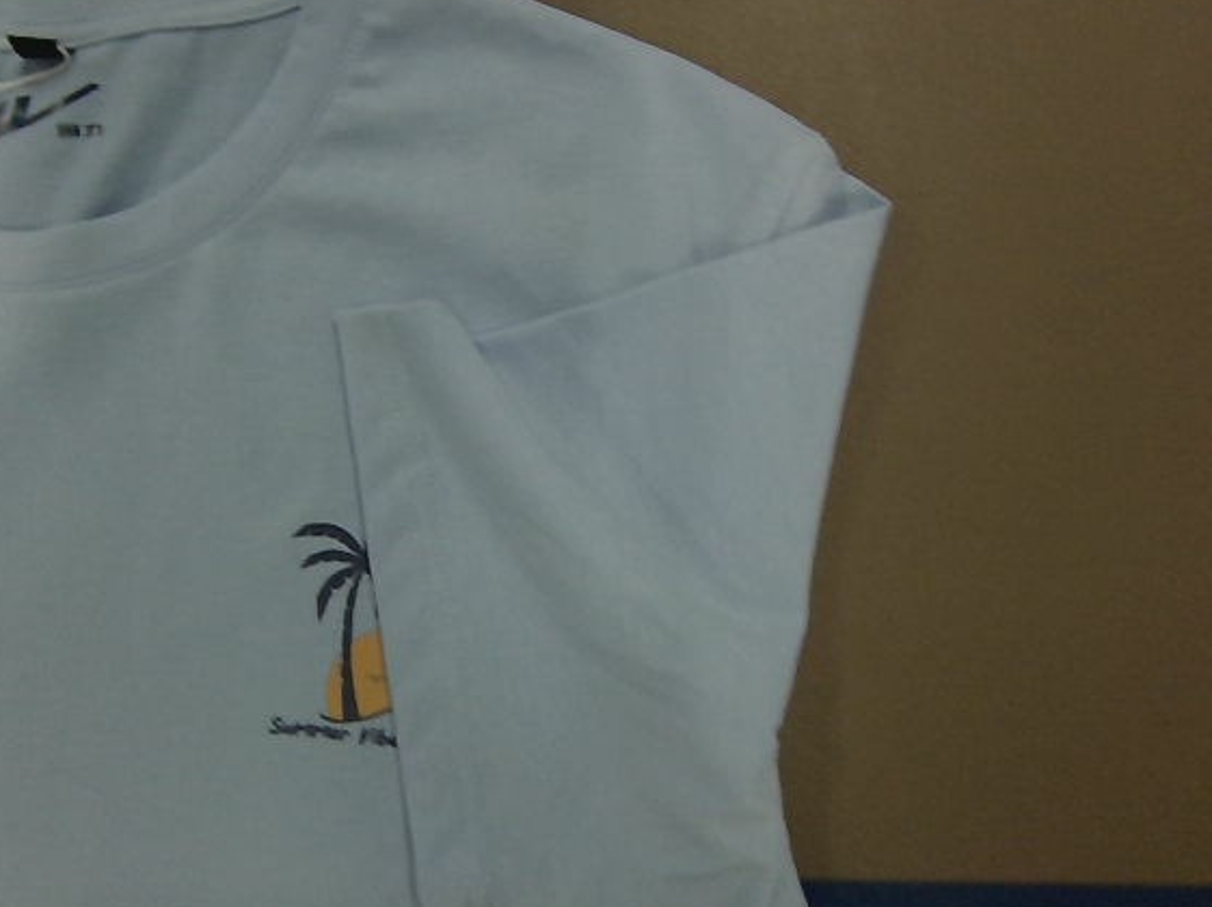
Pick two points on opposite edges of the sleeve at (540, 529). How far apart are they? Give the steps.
Physical size ≈ 13.3 cm
Edge pixels: (363, 520), (812, 544)
Size in pixels = √((812 − 363)² + (544 − 520)²) = 450 px
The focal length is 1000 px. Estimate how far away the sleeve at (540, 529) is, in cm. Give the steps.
Distance = focal length × physical size ÷ size in pixels = 1000 × 13.3 ÷ 450 = 29.6 cm
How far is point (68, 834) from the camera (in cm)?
29.2
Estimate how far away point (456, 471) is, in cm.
29.7
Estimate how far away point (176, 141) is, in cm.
30.4
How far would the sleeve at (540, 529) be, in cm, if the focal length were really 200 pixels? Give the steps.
Distance = focal length × physical size ÷ size in pixels = 200 × 13.3 ÷ 450 = 5.9 cm
